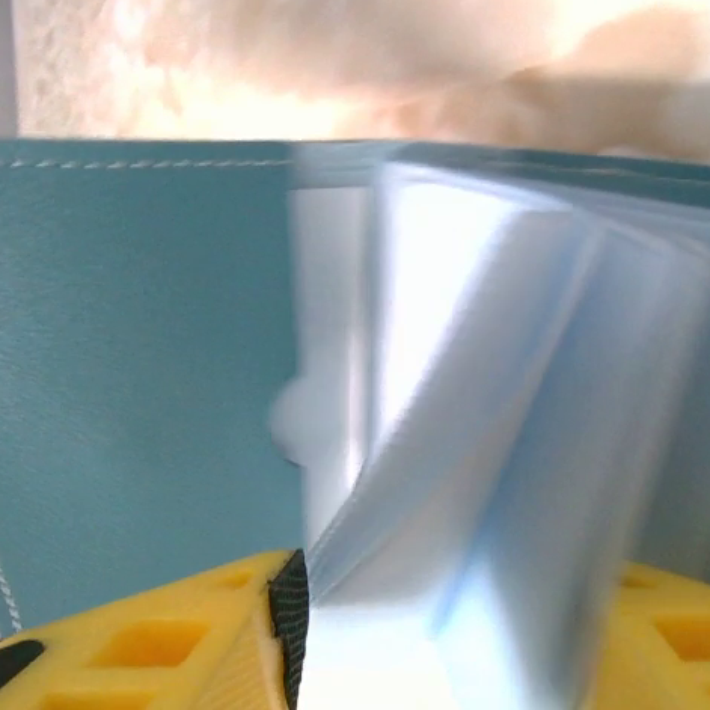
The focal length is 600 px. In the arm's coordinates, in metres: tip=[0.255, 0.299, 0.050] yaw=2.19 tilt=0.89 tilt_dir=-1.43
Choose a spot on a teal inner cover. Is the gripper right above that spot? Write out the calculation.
Teal inner cover: at (112, 364)
Spot straight below the gripper: (517, 541)
Gap right in the picture ~ -0.042 m
Gap up in the picture ~ 0.034 m
Picture right, in the arm's axes = (cos(yaw), sin(yaw)) = (cos(2.19), sin(2.19)) = (-0.580, 0.814)
Picture up, in the arm's axes = (-sin(yaw), cos(yaw)) = (-0.814, -0.580)
Move = gap right * picture right + gap up * picture up = -0.042 * (-0.580, 0.814) + 0.034 * (-0.814, -0.580) = (-0.003, -0.054) m
New position = tip + move = (0.255, 0.299) + (-0.003, -0.054) = (0.252, 0.245) m
Distance to move = sqrt((-0.003)**2 + (-0.054)**2) = 0.054 m
Lined up (within 0.02 m)? 0.054 >= 0.02, so no
